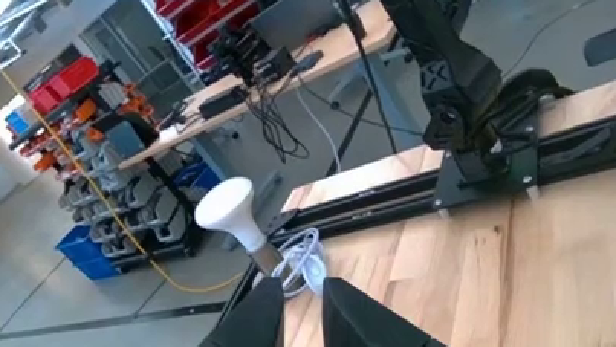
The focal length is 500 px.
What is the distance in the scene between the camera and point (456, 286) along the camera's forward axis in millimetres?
545

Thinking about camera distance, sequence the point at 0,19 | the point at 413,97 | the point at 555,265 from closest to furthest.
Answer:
the point at 555,265
the point at 413,97
the point at 0,19

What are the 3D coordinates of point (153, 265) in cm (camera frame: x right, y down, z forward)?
(-108.3, 64.1, 334.1)

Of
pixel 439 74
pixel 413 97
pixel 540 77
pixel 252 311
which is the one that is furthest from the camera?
pixel 413 97

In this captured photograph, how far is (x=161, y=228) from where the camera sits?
315.7cm

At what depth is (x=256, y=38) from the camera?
2436 mm

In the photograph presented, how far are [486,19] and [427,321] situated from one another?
11.424 ft

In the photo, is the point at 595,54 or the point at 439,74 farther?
the point at 439,74

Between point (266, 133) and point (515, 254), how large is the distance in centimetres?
170.6

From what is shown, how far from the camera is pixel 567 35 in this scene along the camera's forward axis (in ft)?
9.04

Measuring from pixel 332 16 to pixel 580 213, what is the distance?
6.233ft

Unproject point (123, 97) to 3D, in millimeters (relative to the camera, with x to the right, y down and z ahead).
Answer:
(-1161, -478, 3050)

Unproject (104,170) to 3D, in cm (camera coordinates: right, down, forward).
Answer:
(-123.4, -2.0, 290.8)

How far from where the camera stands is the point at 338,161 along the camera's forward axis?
2840 millimetres

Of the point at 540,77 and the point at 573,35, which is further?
the point at 573,35

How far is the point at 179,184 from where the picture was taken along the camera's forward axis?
3.38 m

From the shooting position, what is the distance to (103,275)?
3.69 meters

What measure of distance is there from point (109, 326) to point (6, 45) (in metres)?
3.51

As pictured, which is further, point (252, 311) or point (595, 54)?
point (595, 54)

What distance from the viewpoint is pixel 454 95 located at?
1.869ft

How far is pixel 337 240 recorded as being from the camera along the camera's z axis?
2.463ft

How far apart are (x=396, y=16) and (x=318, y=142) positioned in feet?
8.85

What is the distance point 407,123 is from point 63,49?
4285 millimetres
